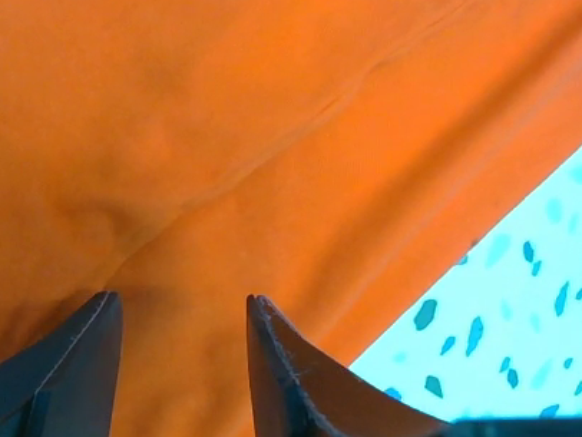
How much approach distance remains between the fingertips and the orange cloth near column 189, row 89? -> 2.2 inches
